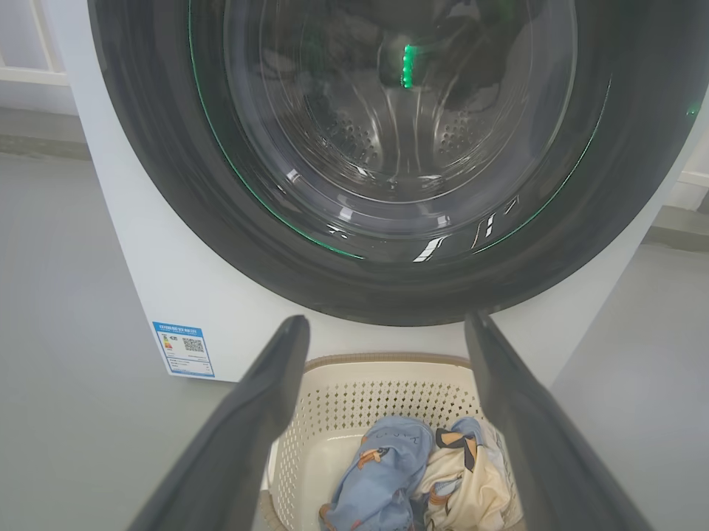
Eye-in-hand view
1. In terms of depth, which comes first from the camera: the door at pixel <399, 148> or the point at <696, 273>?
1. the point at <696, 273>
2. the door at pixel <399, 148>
2. the door at pixel <399, 148>
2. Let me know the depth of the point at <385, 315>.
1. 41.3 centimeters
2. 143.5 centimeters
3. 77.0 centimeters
1. 41.3 centimeters
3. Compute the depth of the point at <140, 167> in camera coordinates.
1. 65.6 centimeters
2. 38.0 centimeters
2. 38.0 centimeters
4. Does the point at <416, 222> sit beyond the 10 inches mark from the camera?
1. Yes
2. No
1. Yes
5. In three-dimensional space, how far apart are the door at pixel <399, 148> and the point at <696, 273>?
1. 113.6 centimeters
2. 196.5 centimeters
1. 113.6 centimeters
